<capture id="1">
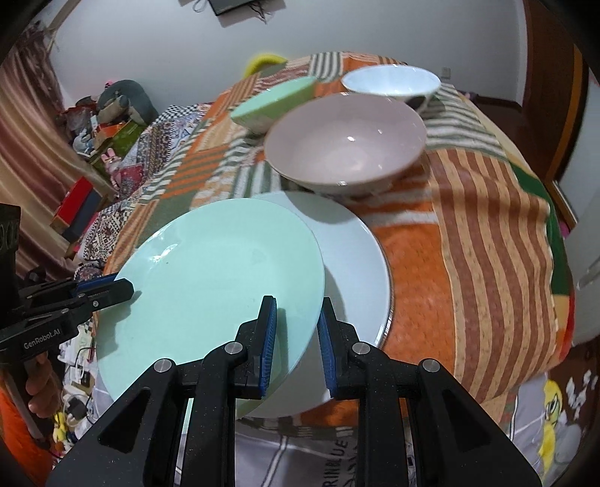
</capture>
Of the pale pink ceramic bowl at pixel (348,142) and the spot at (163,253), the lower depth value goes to the spot at (163,253).
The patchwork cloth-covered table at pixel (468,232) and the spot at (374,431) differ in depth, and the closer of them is the spot at (374,431).
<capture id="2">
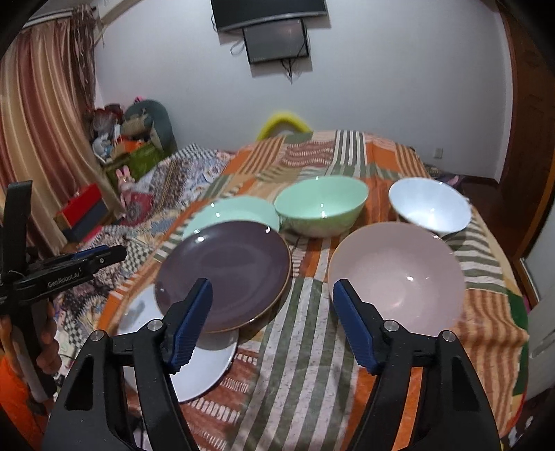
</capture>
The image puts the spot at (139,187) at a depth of 0.866 meters.
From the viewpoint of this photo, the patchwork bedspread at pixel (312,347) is 0.200 meters away.
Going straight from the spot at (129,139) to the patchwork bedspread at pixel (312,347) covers 1.864 meters.
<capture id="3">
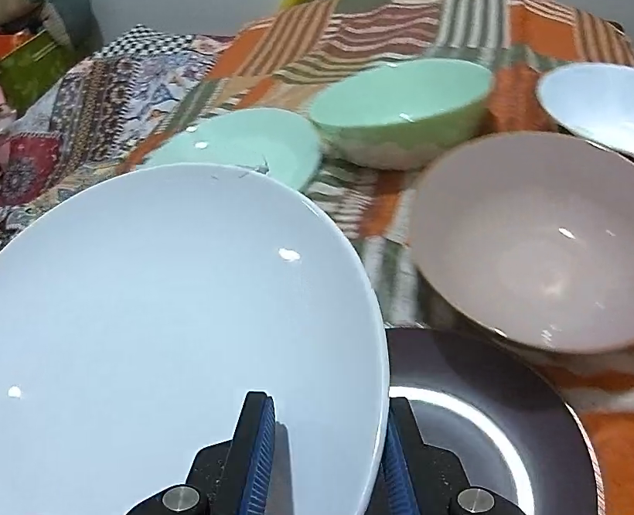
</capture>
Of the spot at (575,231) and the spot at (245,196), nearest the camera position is the spot at (245,196).
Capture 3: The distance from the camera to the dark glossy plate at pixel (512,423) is 0.201 meters.
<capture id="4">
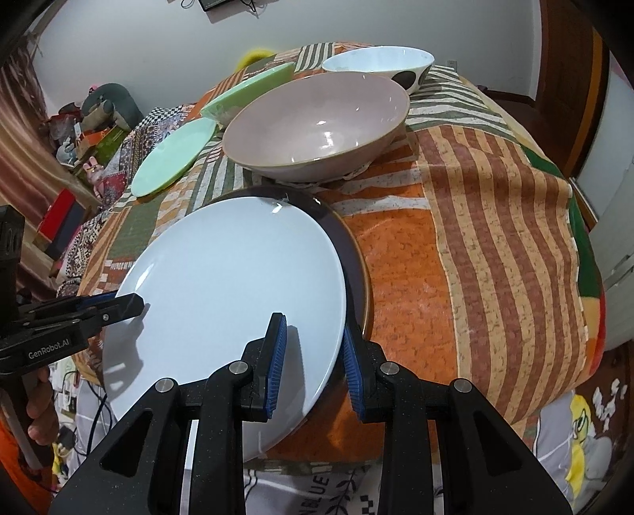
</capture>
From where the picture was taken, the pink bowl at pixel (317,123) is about 0.220 meters away.
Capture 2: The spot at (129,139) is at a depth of 1.344 meters.
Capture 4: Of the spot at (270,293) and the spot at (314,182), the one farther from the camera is the spot at (314,182).
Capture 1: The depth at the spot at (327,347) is 0.084 meters.
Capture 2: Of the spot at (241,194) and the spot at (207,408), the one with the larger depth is the spot at (241,194).
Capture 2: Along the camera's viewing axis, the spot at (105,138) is 1.285 meters out.
